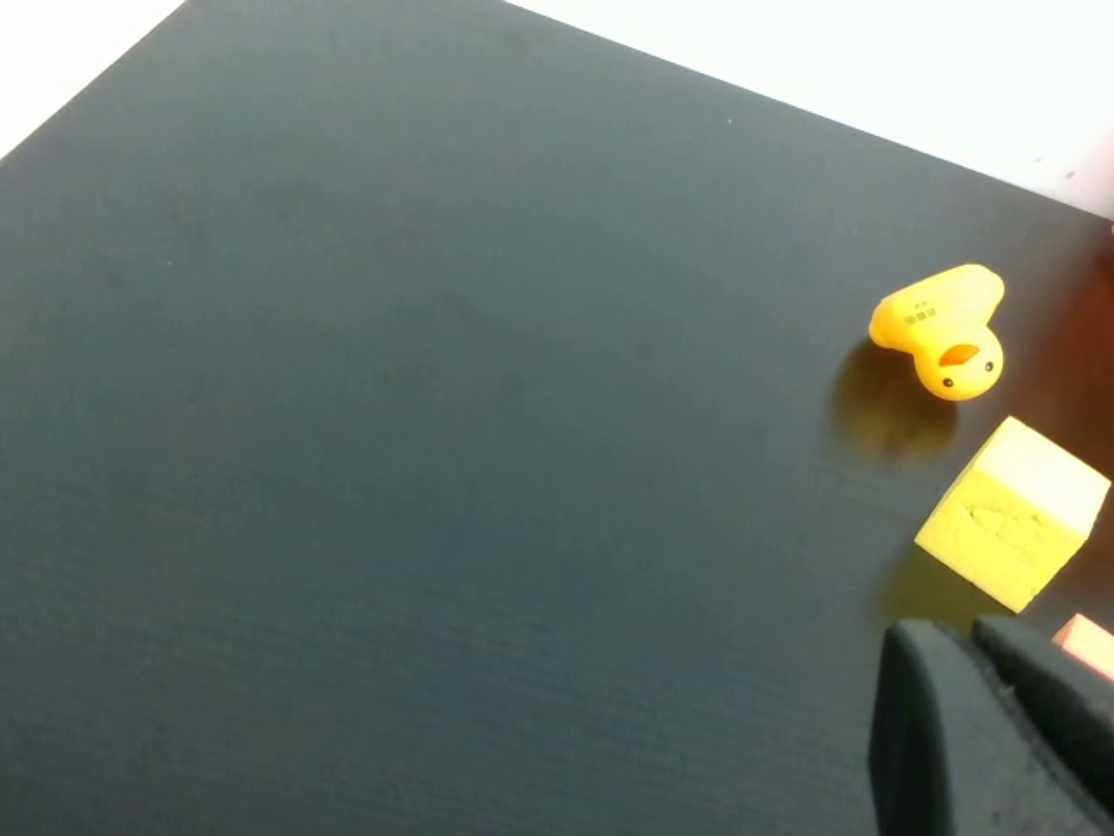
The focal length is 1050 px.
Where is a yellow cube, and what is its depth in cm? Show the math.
Location: (1013, 516)
Edges: (971, 582), (1062, 448)
Size in the image = sqrt((1062 - 971)^2 + (582 - 448)^2) = 162 px
Physical size ≈ 4.9 cm
Depth = focal length * physical size / size in the image = 1050 * 4.9 / 162 = 31.8 cm
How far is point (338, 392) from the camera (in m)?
0.31
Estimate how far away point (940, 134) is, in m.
0.57
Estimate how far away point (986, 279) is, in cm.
38.7
